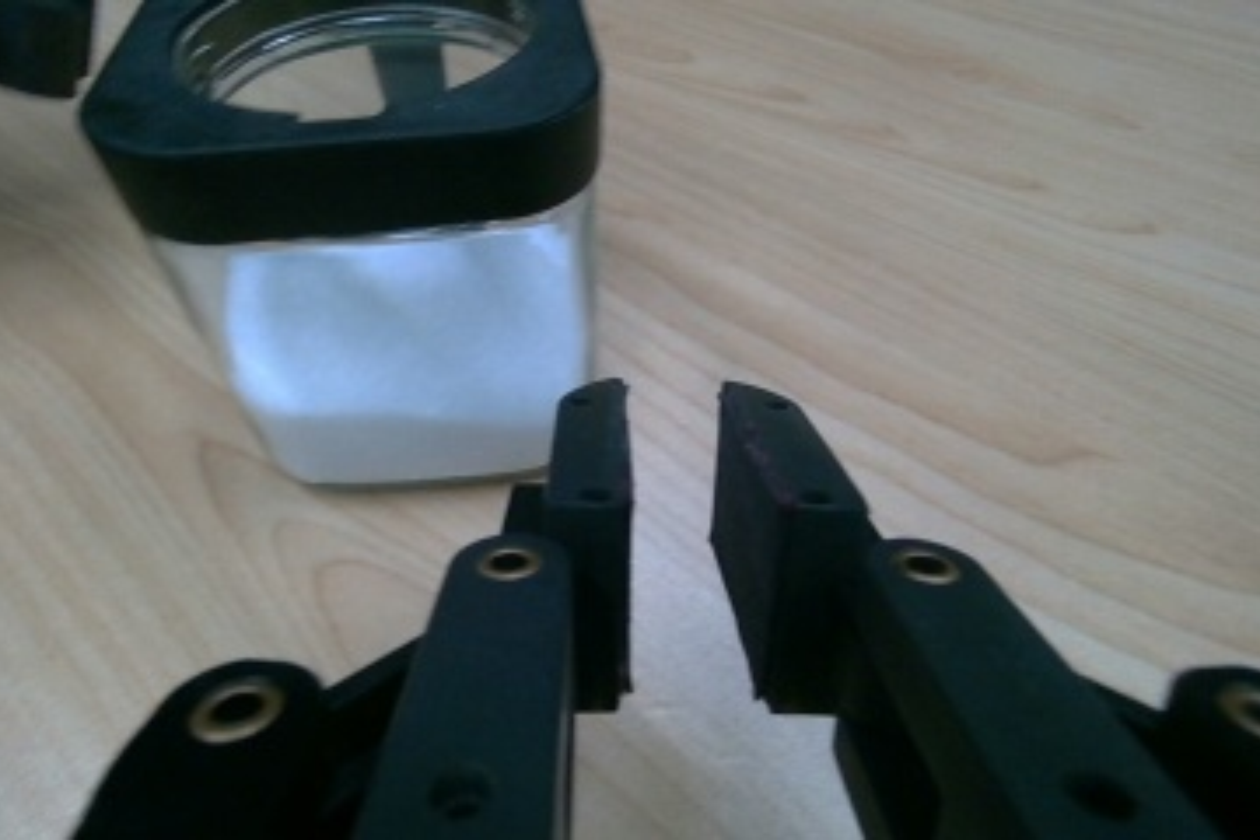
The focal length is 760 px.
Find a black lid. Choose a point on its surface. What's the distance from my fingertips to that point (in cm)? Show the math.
Where the fingertips would meet: pixel (668, 464), depth ≈ 11.2 cm
Black lid: pixel (477, 152), depth ≈ 10.0 cm
Ahead = object depth − fingertip depth = 10.0 − 11.2 = -1.2 cm
Right of the fingertips ≈ -2.6 cm
Down from the fingertips ≈ -4.2 cm
Straight-line distance = √(ahead² + right² + down²) = √((-1.2)² + (-2.6)² + (-4.2)²) = 5.1 cm
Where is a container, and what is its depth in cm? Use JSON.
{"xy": [348, 145], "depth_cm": 9.7}
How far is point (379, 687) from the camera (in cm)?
6.6
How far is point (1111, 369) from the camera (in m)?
0.183
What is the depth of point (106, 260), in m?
0.212
